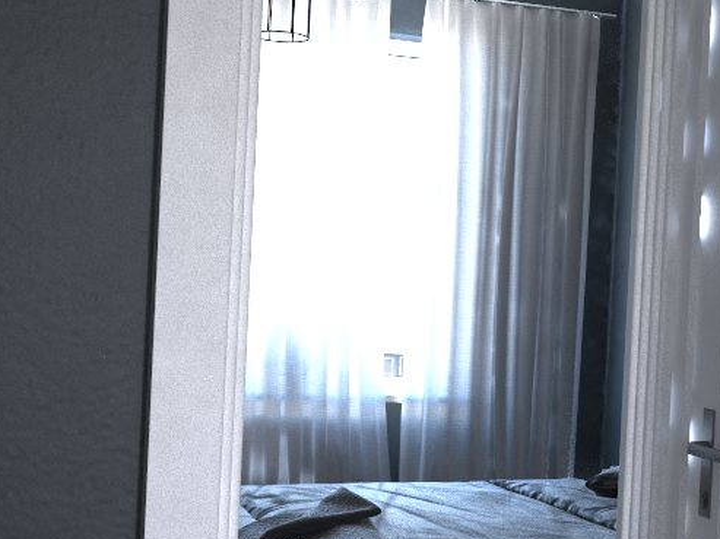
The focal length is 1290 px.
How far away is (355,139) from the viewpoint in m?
6.20

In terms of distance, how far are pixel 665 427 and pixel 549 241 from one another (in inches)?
153

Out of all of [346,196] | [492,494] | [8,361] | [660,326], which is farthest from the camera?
[346,196]

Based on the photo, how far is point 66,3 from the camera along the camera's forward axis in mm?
1377

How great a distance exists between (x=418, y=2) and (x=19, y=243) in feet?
17.5

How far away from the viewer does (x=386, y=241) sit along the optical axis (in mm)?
6673

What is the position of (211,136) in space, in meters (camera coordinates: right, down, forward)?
(-0.16, -0.14, 1.38)

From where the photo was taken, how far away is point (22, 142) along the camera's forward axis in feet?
4.48

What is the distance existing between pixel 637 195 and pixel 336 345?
11.9 feet

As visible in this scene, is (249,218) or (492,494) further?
(492,494)

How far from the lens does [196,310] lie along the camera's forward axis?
1.38 m

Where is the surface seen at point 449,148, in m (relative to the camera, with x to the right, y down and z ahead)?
(0.43, -0.59, 6.26)

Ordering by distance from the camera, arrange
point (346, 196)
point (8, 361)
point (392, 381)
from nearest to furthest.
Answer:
1. point (8, 361)
2. point (346, 196)
3. point (392, 381)

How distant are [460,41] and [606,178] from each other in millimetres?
1126

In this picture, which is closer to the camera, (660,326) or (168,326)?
(168,326)

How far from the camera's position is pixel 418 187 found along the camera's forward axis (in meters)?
6.27

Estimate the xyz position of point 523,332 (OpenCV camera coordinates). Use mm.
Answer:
(814, 312, 6394)

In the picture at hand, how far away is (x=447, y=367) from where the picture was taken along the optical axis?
6.32m

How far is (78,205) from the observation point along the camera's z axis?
1380mm

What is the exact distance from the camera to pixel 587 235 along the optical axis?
675 centimetres

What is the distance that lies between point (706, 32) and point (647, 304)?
1.81 ft

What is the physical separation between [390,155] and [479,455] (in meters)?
1.60

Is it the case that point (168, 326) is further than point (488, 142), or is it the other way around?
point (488, 142)
